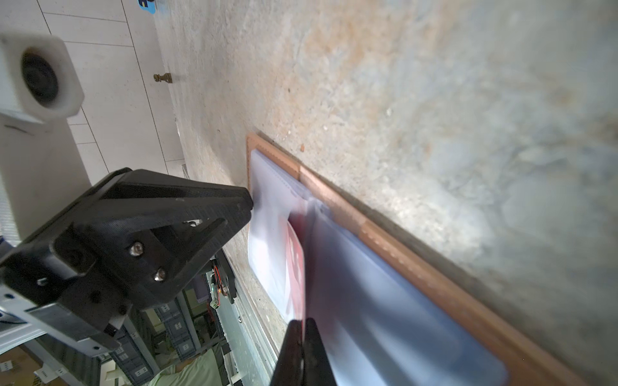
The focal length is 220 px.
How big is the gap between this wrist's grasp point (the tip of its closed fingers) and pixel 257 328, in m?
0.217

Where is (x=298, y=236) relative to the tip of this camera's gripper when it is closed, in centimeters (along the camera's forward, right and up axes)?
(2.0, 0.1, 3.6)

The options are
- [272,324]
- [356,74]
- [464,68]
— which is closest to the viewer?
[464,68]

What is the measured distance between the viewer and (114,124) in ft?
1.636

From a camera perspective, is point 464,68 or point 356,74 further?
point 356,74

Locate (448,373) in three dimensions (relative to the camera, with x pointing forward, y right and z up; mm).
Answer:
(62, 43, -45)

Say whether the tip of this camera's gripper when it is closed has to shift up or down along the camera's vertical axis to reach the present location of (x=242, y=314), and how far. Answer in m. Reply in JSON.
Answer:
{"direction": "down", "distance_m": 0.103}

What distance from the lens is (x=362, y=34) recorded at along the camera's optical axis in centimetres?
6.3

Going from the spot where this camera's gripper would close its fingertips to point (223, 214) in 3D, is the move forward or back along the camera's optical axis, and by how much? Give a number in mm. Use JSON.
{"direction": "forward", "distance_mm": 40}

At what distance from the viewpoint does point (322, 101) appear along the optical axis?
8.3 cm

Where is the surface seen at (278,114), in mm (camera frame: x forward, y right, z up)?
(112, -10, 45)

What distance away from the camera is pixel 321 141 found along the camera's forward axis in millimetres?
89

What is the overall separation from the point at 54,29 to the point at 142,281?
0.566 m

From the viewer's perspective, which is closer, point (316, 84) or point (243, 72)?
point (316, 84)

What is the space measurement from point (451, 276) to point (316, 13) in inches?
3.51

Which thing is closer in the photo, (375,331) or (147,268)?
(375,331)

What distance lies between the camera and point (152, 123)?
0.529m

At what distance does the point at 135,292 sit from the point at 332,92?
15.2cm

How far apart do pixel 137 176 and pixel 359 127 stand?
146 millimetres

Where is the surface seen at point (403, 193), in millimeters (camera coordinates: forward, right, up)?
(64, 31, 4)

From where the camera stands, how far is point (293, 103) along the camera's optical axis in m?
0.100

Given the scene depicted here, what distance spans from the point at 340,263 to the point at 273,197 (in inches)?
2.43

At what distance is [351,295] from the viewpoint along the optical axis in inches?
3.54

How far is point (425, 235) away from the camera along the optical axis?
0.062 metres

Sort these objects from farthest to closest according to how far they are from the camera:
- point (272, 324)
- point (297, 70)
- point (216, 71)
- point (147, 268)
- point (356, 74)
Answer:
point (272, 324), point (216, 71), point (147, 268), point (297, 70), point (356, 74)

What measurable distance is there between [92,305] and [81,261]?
0.90 inches

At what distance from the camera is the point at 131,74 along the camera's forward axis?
47.6cm
